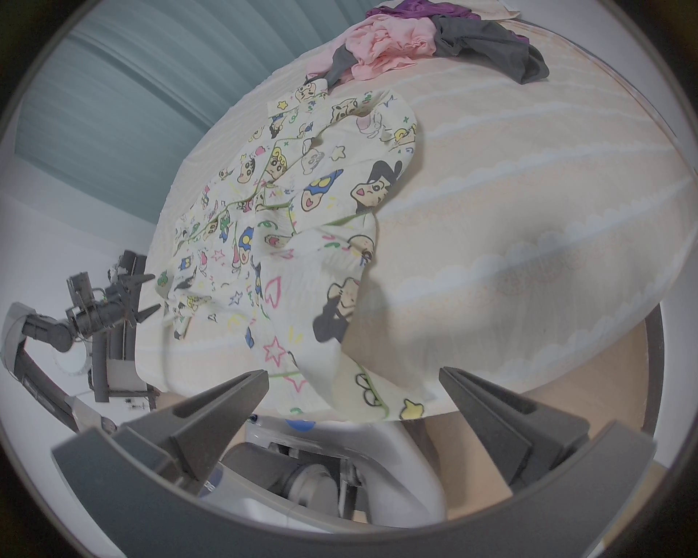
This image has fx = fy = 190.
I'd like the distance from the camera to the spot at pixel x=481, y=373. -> Looks like 10.4 cm.
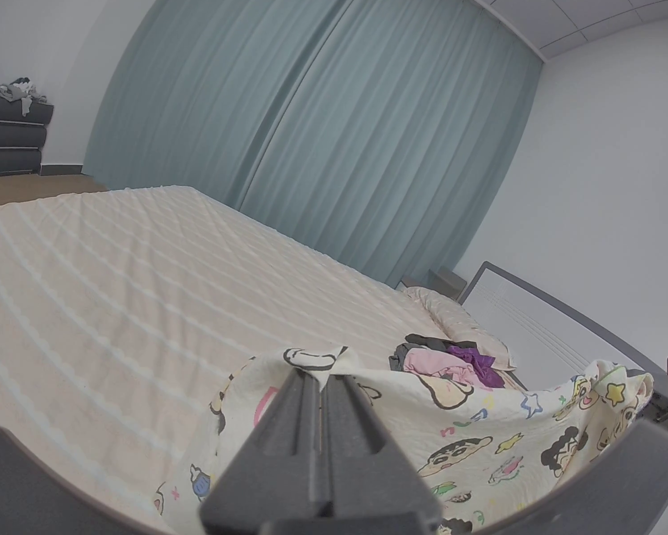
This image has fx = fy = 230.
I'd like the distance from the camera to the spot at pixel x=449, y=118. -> Looks like 139.5 cm.
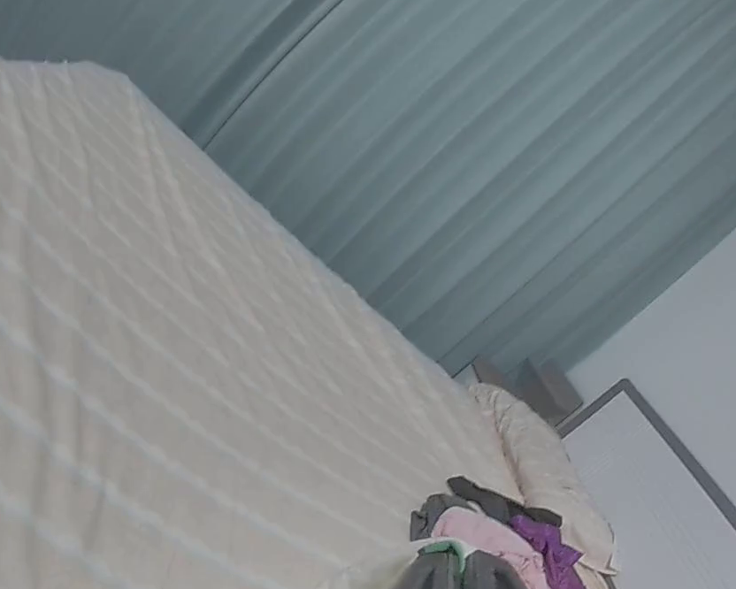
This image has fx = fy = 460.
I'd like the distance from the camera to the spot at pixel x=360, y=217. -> Looks like 164.6 cm.
